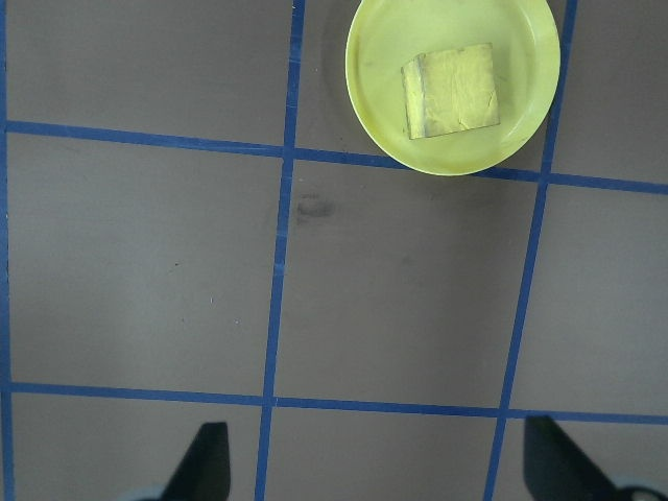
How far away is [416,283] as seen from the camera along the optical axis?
456 millimetres

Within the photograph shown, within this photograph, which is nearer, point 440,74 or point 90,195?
point 440,74

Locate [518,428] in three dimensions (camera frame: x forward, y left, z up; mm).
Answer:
(494, -185, -183)

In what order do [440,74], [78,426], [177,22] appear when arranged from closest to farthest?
[440,74]
[177,22]
[78,426]

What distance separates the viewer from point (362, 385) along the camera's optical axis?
47.2 cm

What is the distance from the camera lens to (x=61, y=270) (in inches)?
16.89

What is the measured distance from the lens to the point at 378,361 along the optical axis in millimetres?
469

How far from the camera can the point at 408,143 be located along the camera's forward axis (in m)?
0.425

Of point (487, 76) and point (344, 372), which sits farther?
point (344, 372)

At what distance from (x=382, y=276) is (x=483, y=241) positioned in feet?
0.330

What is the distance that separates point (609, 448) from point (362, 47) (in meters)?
0.475

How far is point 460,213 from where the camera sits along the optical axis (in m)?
0.447

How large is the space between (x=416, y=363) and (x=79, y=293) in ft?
1.051

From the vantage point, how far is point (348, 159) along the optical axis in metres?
0.430

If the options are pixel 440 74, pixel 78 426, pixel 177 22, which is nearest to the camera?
pixel 440 74

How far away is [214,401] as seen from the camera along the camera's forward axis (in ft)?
1.521

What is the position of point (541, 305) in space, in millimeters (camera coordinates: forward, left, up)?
(470, -198, -54)

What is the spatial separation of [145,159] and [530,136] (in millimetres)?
334

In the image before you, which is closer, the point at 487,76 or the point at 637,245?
the point at 487,76

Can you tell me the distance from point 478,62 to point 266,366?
32.3 centimetres

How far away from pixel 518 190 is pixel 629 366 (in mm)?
222

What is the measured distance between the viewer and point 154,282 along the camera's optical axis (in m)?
0.437

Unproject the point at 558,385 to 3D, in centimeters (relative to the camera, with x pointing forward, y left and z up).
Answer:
(48.9, -22.4, -13.8)
